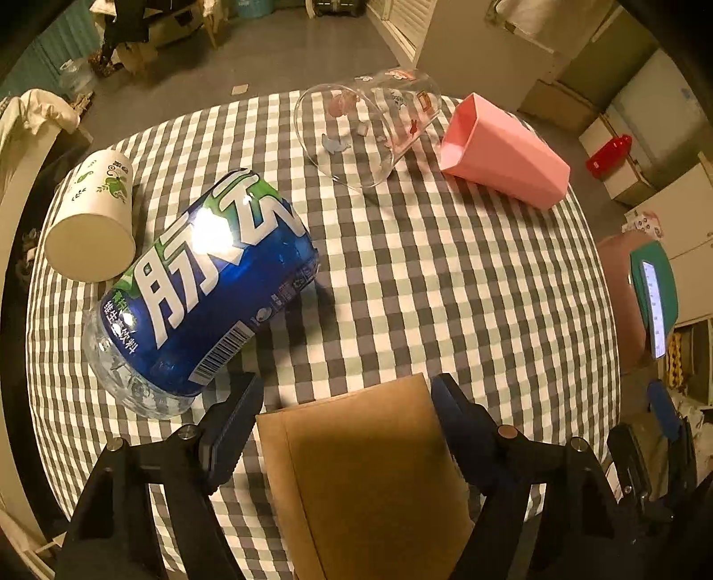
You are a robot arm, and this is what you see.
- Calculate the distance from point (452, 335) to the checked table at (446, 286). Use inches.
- 1.2in
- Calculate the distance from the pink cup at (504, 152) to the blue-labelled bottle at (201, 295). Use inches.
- 7.5in
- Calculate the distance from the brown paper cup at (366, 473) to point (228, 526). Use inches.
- 4.4in
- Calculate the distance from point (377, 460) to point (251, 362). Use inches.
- 3.4in
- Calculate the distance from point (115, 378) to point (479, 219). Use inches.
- 9.3in
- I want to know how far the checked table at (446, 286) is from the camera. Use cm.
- 16.5cm
